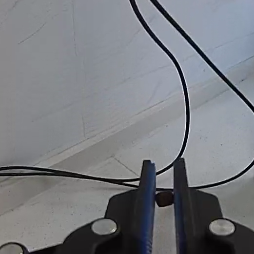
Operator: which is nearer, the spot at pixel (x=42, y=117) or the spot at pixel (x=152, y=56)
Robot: The spot at pixel (x=42, y=117).
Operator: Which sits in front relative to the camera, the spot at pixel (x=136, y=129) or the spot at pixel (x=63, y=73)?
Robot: The spot at pixel (x=63, y=73).
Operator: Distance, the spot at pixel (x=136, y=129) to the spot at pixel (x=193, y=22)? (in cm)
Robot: 18.7 centimetres.
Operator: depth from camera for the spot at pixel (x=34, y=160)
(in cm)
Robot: 36.3 centimetres.
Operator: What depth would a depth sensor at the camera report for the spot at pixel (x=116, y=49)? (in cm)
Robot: 36.8 centimetres.
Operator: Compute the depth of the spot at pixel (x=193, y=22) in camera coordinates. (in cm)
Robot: 43.8 centimetres.
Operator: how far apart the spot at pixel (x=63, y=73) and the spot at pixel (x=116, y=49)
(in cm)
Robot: 7.8 centimetres.
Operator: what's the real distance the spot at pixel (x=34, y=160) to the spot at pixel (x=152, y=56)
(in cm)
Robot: 21.4 centimetres.
